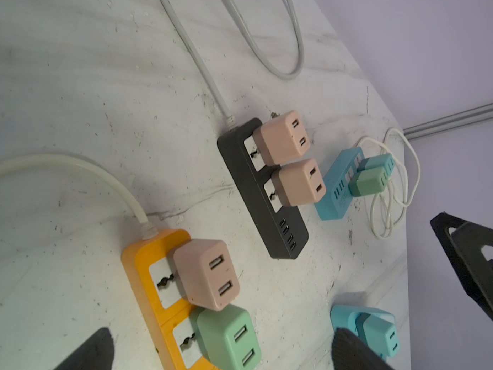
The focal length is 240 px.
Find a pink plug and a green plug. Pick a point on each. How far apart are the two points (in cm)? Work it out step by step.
Pink plug: at (207, 272), depth ≈ 15.5 cm
Green plug: at (229, 341), depth ≈ 16.1 cm
Difference in the image plane ≈ 4.7 cm
Depth difference = 16.1 − 15.5 = 0.6 cm
Distance = √(difference in the image plane² + depth difference²) = √(4.7² + 0.6²) = 4.7 cm
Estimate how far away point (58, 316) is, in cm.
16.5
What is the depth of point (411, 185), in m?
0.740
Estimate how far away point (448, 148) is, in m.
0.717
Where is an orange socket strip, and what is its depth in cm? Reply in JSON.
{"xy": [146, 287], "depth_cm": 17.4}
